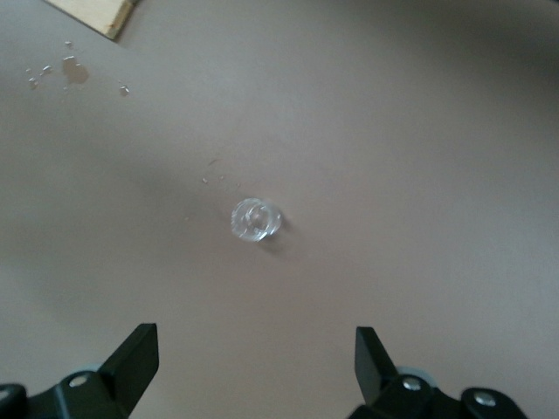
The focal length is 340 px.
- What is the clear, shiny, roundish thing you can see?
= It is a small, clear, rounded object that looks like glass, plastic or ice, but I can't tell exactly what it is.
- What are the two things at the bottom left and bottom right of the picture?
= They look like the black fingers of my gripper.
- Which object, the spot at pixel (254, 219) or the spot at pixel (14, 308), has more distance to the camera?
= spot at pixel (14, 308)
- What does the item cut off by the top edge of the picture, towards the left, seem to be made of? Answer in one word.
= Wood
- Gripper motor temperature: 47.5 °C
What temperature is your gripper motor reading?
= My gripper motor is reading 47.5 °C.
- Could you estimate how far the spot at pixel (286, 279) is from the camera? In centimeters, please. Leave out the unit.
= 43.9
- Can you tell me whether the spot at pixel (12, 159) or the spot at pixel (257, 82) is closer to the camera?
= spot at pixel (257, 82)
